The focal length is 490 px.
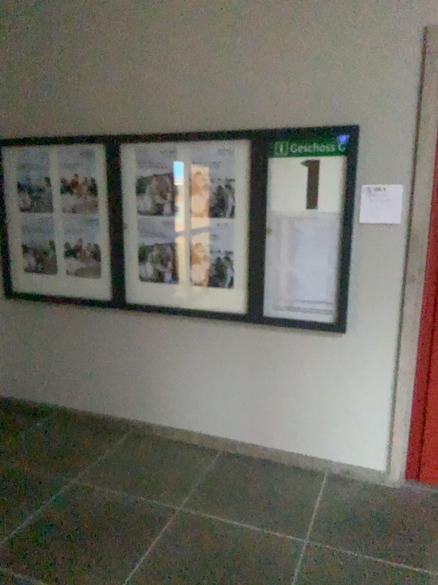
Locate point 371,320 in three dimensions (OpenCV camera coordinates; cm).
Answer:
(86, 19, 276)

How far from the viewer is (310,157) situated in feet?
8.95

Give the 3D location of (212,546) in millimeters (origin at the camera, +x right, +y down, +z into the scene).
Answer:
(-28, 1233, 2334)

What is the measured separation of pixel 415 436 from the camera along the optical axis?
111 inches

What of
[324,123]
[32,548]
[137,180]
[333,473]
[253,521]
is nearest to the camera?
[32,548]

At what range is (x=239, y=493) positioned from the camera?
273 cm

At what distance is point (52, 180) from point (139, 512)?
7.18 feet

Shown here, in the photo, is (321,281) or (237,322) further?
(237,322)

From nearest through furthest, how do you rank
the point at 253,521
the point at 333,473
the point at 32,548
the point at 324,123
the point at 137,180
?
the point at 32,548 < the point at 253,521 < the point at 324,123 < the point at 333,473 < the point at 137,180

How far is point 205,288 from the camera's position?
310 cm

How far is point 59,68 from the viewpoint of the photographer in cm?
320

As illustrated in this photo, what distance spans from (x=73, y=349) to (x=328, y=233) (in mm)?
2011

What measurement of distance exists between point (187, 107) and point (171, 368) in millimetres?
1661

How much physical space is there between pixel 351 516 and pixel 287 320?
1096mm

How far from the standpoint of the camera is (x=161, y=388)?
3355mm

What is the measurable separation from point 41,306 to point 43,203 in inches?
29.6

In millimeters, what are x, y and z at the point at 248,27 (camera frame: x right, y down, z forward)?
(170, -1432, 2725)

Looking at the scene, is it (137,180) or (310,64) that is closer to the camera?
(310,64)

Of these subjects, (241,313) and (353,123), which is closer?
(353,123)

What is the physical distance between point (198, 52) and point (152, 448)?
8.03 feet

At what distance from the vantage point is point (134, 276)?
326 centimetres

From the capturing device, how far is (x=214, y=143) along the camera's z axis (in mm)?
2902

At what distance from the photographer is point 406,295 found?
267 centimetres
